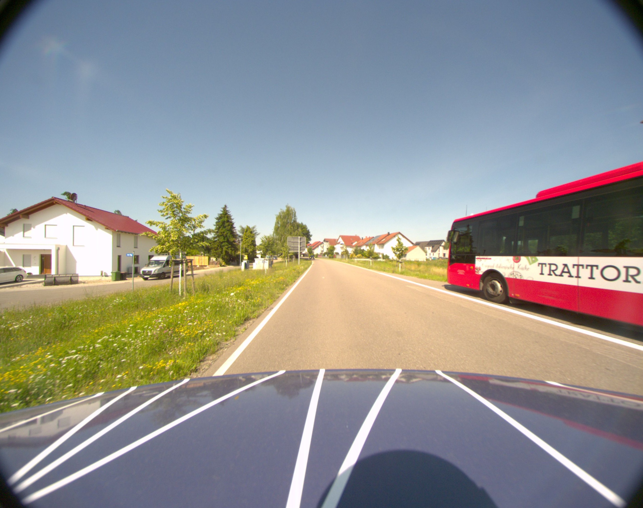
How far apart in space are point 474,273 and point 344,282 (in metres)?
6.92

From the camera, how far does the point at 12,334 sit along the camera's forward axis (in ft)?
17.6

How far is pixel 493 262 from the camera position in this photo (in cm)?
696

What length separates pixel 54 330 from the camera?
6052mm

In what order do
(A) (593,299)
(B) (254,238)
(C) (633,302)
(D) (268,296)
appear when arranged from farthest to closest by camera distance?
(B) (254,238), (D) (268,296), (A) (593,299), (C) (633,302)

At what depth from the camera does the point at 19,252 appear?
2301 centimetres

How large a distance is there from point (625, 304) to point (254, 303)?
809 centimetres

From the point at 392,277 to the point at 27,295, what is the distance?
78.6 ft

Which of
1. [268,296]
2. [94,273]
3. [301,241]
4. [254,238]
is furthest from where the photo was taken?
[254,238]

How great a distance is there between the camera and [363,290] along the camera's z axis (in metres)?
10.4

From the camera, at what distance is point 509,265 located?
637 cm

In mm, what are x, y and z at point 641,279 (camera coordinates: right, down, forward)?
(5306, 389, 3764)

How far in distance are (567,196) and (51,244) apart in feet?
127

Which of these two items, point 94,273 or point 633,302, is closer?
point 633,302

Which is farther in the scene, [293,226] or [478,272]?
[293,226]

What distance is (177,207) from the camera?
28.2 feet

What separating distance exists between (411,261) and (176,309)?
69.7 meters

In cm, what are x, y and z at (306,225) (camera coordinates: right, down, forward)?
(-565, -1079, 7818)

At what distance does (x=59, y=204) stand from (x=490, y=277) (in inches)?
1460

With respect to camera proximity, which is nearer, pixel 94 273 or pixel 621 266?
pixel 621 266

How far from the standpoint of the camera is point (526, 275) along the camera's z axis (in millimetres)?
5827

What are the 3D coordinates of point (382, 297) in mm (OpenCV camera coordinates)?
(2254, 1542, 8562)

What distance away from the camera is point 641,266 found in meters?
3.76
